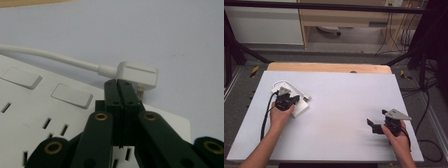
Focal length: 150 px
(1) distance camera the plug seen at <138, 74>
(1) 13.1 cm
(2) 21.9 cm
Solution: (1)
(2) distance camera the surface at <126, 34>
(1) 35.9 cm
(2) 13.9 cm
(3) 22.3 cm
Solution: (3)
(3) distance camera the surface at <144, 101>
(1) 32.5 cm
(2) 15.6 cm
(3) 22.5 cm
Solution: (2)
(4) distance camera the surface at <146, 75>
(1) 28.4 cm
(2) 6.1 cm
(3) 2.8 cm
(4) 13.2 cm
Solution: (4)
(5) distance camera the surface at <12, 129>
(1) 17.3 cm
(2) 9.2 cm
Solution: (2)
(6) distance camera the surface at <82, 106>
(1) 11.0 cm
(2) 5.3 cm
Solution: (1)
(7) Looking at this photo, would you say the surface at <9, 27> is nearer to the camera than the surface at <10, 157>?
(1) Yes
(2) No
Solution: (2)
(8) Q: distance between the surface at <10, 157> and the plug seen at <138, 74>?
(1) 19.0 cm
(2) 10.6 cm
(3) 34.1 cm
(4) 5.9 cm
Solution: (2)
